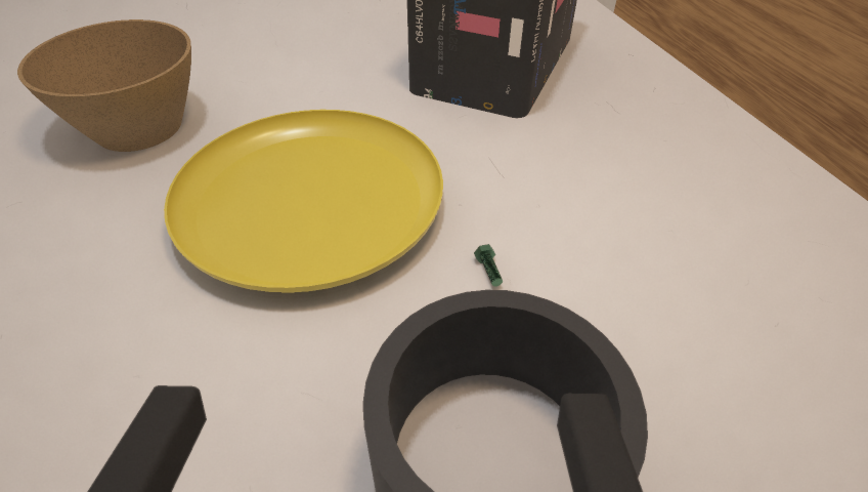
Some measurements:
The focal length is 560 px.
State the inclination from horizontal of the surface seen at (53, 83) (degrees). around 69°
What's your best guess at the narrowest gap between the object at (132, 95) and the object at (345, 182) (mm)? around 35 mm
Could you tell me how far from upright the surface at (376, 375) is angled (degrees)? around 90°
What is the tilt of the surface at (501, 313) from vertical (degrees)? around 0°
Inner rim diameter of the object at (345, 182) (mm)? around 148 mm
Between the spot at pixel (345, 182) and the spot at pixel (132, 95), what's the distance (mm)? around 128 mm
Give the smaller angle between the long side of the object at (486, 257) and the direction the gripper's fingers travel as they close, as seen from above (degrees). around 75°
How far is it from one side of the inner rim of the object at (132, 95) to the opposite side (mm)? around 92 mm
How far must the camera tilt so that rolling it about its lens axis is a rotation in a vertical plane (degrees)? around 46°
